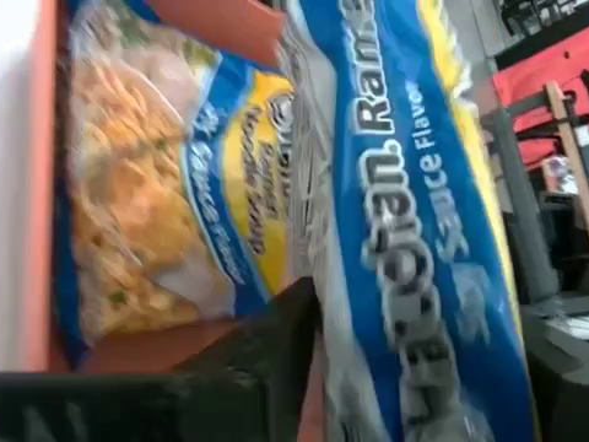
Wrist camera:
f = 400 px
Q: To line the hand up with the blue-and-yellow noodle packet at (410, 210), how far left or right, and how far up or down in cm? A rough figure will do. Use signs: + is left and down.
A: (0, -3)
